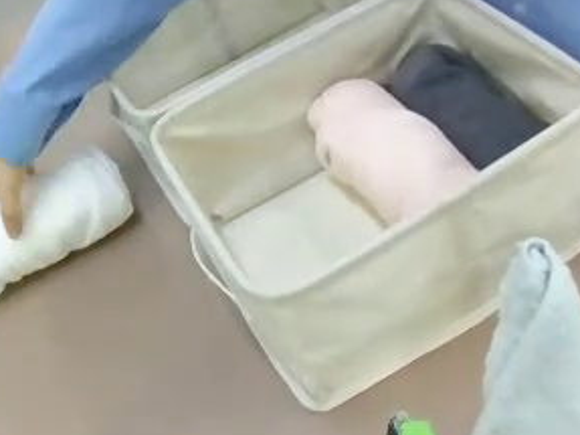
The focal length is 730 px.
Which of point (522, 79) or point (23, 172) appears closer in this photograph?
point (522, 79)

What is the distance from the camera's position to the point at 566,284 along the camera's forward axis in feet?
1.06

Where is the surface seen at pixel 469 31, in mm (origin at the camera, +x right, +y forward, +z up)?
(152, 585, 153)

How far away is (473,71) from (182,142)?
0.815 feet

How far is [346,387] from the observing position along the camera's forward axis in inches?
20.45

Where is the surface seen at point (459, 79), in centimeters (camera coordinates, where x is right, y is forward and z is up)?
(14.3, 59.1, 11.3)

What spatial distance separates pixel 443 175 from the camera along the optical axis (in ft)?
1.72

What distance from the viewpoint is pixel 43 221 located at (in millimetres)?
640

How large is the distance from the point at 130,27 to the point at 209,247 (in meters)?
0.21

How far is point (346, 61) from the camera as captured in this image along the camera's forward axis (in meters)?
0.62

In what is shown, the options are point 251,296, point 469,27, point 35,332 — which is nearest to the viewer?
point 251,296

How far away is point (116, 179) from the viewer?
2.188ft

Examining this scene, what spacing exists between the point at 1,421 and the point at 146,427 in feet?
0.47

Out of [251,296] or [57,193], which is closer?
[251,296]

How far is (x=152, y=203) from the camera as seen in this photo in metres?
0.71

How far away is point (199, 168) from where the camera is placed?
61.1 cm

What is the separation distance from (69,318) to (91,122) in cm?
27.6

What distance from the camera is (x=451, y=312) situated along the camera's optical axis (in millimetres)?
513

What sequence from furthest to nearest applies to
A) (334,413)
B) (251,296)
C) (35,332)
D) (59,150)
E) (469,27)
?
(59,150) → (35,332) → (469,27) → (334,413) → (251,296)

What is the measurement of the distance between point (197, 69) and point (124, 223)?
0.694 ft

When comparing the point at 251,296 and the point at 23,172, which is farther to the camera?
the point at 23,172

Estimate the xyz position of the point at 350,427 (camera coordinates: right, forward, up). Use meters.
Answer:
(0.046, 0.513, -0.150)

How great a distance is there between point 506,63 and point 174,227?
13.17 inches
